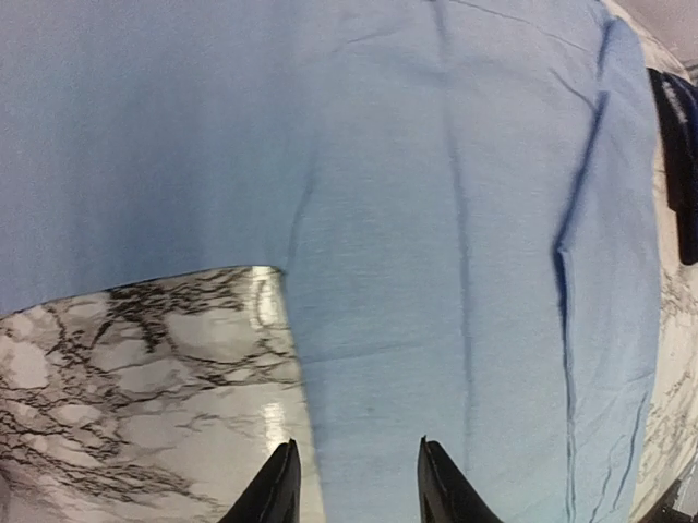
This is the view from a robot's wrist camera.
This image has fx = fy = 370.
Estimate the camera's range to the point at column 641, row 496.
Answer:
32 cm
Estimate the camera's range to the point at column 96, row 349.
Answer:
13 cm
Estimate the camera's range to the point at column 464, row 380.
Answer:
19 cm
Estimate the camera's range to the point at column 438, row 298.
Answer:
18 cm
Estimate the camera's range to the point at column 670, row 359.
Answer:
32 cm
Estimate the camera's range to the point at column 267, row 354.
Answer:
15 cm
